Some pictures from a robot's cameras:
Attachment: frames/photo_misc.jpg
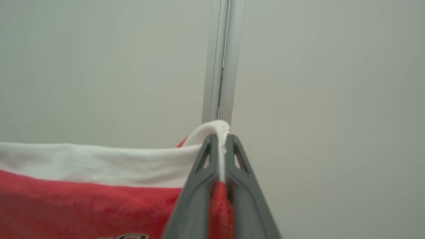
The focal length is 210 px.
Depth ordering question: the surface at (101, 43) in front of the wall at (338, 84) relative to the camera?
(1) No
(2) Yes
1
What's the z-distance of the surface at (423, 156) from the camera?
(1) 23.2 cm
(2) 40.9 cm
2
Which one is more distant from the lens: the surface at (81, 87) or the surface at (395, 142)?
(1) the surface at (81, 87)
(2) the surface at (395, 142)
1
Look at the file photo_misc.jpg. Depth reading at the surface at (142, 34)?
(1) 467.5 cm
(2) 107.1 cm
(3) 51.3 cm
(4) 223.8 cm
3
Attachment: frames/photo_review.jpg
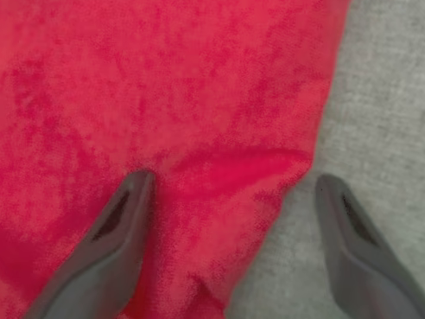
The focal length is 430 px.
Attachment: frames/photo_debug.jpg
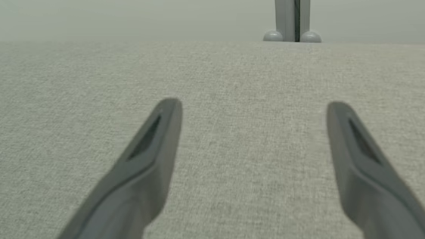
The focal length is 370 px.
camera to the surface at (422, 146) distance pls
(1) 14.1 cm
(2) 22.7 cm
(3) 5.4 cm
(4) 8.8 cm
2
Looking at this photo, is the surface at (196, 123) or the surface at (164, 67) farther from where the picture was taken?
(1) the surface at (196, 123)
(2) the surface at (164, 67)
2
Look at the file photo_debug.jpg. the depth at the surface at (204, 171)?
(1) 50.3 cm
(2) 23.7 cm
2
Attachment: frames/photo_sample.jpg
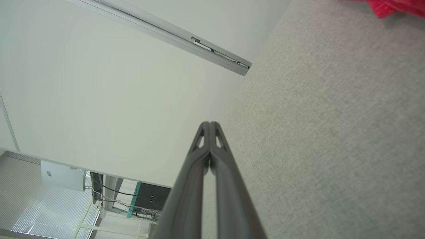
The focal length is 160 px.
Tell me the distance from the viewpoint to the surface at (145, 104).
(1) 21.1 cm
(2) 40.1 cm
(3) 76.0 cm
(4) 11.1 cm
3
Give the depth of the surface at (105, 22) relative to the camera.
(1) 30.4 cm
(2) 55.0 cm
2
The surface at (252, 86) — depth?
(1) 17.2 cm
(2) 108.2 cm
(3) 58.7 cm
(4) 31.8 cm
4
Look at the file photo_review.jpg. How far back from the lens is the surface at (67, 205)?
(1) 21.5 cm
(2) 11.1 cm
2
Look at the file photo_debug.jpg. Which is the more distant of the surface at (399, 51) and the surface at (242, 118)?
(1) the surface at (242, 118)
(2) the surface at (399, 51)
2
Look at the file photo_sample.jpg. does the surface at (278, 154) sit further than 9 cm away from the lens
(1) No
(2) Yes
2
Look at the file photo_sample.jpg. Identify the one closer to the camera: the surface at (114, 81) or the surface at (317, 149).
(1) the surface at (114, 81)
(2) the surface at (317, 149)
2
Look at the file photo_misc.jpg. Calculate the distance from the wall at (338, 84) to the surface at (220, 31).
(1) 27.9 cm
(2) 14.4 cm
1
